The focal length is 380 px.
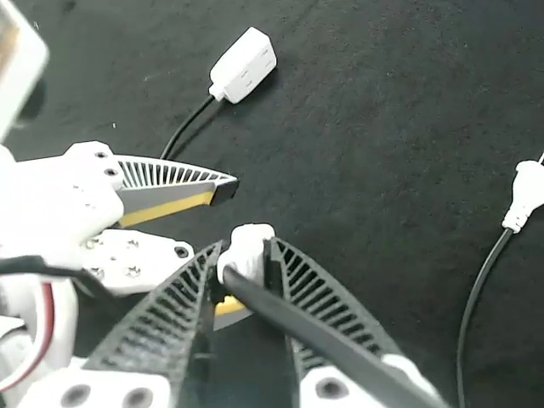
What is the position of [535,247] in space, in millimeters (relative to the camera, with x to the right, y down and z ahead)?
(143, 26, 206)

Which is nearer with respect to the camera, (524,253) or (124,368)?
(124,368)

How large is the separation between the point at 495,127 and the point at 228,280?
206 mm

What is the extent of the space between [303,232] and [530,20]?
0.210 metres

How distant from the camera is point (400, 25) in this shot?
0.281m

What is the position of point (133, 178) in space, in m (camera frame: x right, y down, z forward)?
(-0.058, -0.009, 0.168)

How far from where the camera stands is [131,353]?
8.3 cm

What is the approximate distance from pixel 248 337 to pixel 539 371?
14.8cm

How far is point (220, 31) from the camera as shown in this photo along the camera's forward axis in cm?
32.2

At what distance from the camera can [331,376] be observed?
0.076 meters

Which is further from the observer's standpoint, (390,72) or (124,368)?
(390,72)

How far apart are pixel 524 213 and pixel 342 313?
0.172m

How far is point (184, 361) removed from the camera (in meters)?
0.082

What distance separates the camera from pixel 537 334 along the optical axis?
0.628 feet

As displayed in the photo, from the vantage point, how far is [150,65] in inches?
12.89

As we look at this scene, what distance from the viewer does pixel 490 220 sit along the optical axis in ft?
0.710

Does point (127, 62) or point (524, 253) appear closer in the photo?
point (524, 253)
